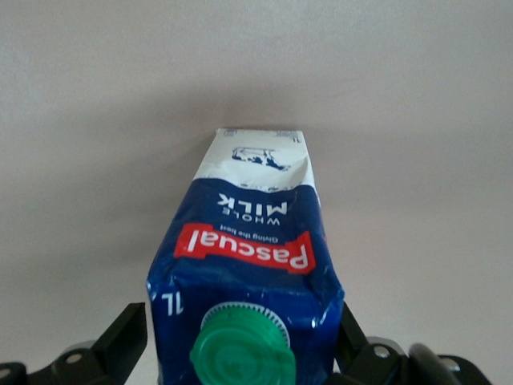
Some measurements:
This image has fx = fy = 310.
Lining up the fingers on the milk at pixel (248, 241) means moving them 0.7 cm to the right and 4.4 cm up.
